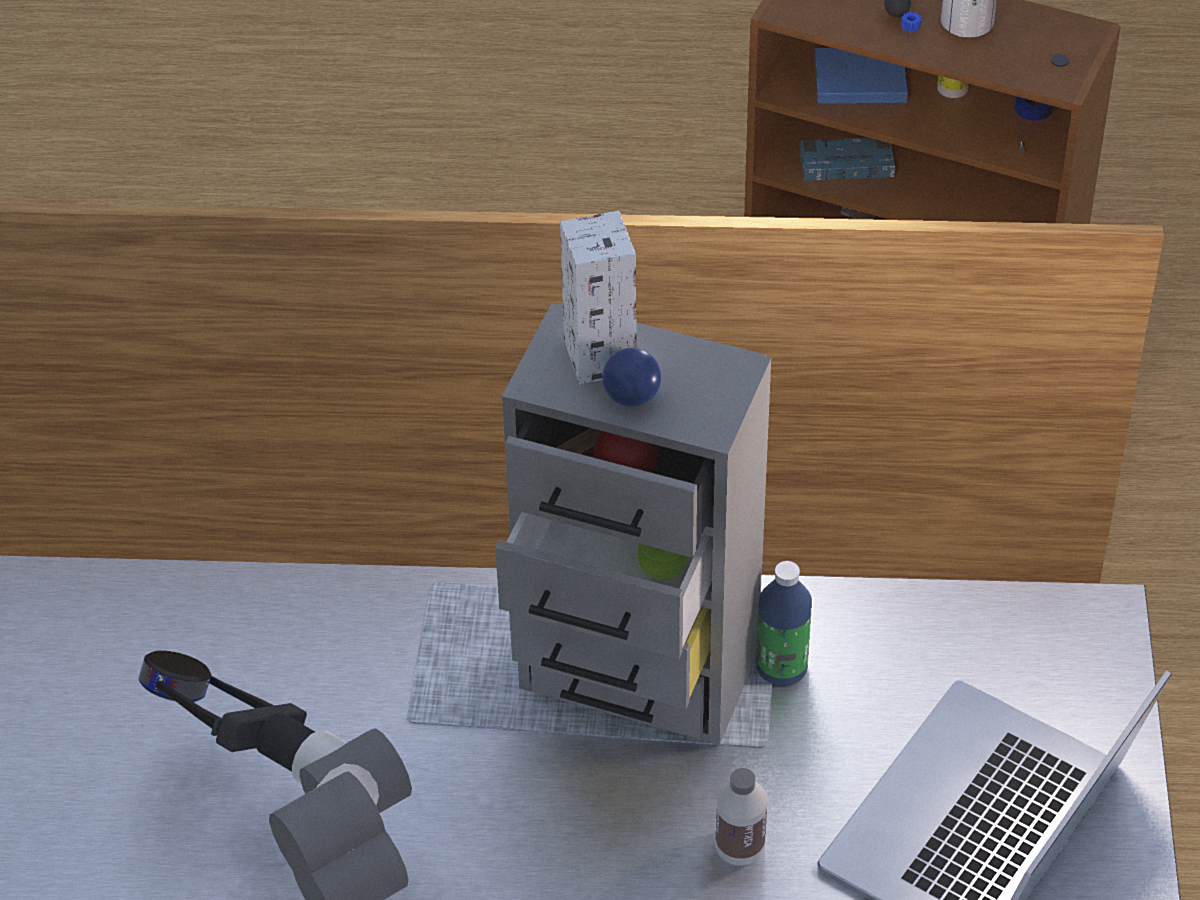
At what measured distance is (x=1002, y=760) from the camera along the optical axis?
345.5 centimetres

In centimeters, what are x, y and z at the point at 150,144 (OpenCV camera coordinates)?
(-84.3, -57.3, 520.2)

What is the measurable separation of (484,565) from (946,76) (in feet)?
3.30

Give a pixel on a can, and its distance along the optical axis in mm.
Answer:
(175, 674), 3376 mm

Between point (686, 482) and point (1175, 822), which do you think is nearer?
point (686, 482)

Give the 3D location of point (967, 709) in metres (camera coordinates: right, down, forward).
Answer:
(0.465, 0.328, 3.511)

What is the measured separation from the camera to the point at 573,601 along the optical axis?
3.22 metres

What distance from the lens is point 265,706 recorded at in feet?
11.16

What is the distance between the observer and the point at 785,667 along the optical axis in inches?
138.74

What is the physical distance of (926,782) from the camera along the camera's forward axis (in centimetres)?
343.5

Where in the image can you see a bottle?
(741, 819)

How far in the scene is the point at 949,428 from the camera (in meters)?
3.93

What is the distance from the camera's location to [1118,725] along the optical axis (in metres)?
3.50

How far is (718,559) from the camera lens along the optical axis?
322.7cm

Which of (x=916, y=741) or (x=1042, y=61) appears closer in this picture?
(x=916, y=741)

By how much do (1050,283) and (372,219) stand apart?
2.983 feet

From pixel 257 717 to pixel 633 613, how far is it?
480 mm

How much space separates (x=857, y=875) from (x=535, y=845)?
15.50 inches

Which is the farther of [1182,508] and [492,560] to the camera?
[1182,508]
